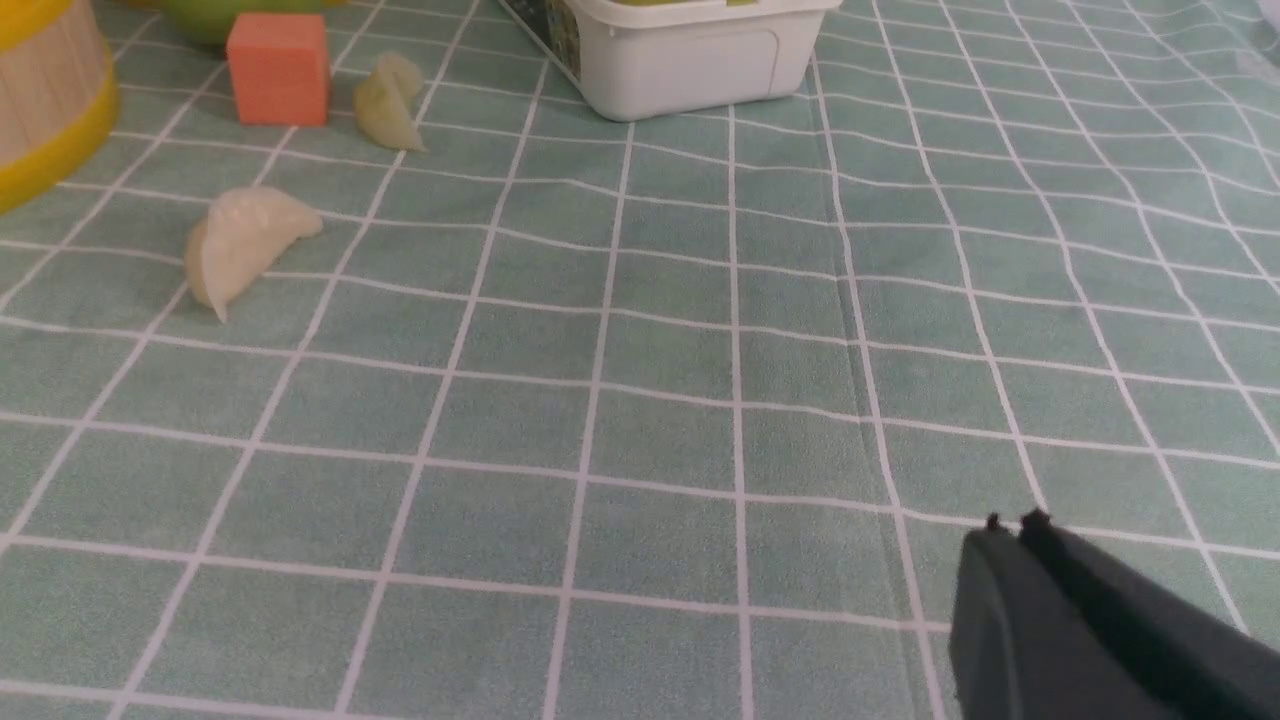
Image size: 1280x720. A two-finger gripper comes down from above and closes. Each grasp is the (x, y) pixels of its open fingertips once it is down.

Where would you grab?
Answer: [[204, 215], [295, 302]]

